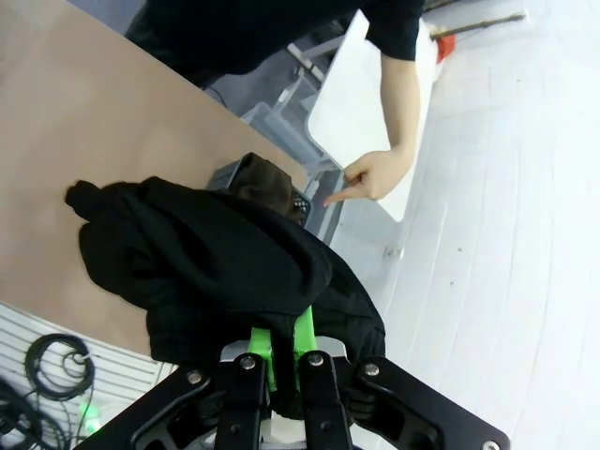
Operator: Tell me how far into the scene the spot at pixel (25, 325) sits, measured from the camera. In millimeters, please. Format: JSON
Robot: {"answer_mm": 578}
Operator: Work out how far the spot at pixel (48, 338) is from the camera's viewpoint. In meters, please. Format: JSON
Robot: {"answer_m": 0.608}
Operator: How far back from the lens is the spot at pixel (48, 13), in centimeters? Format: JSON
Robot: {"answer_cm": 46.7}
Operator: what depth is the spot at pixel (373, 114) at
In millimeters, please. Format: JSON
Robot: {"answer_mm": 1201}
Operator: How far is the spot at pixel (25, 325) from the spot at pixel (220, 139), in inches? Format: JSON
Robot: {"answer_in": 25.5}
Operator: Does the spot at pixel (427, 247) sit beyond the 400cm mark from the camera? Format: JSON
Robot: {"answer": false}
